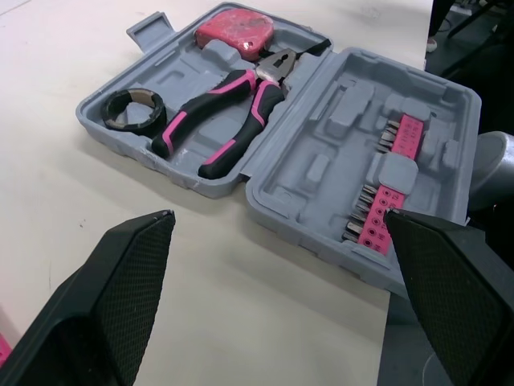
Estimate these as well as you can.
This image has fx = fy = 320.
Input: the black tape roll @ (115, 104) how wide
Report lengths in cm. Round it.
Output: Close to 4 cm.
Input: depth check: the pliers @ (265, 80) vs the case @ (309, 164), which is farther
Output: That would be the pliers.
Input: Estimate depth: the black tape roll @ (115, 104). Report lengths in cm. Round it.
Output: The camera is 21 cm from the black tape roll @ (115, 104).
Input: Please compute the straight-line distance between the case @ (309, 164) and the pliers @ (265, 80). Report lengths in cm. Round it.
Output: Around 8 cm, point to point.
